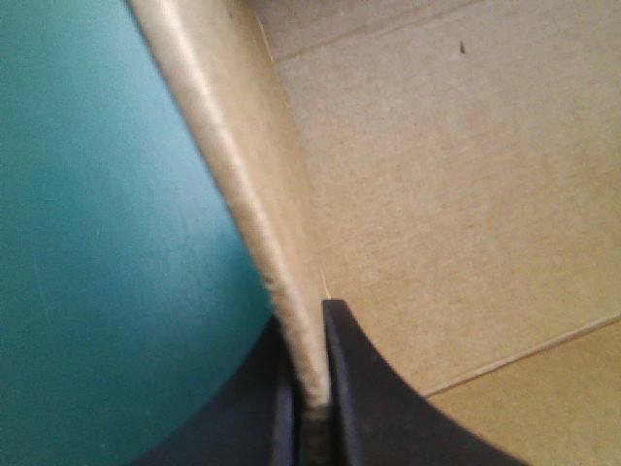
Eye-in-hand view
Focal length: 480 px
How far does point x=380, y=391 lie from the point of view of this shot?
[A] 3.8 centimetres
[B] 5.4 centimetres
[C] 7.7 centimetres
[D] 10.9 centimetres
[C]
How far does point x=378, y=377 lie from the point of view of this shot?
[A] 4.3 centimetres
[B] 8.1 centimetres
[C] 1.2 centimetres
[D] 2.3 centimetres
[B]
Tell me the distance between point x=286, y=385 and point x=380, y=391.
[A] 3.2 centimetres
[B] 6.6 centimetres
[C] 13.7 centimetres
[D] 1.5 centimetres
[D]
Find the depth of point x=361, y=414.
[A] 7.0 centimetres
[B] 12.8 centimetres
[A]
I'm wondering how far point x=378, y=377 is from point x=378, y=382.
0.2 centimetres
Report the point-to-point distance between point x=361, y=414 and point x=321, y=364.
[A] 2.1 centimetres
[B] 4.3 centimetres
[A]
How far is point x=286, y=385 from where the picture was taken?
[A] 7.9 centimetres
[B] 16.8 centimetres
[A]
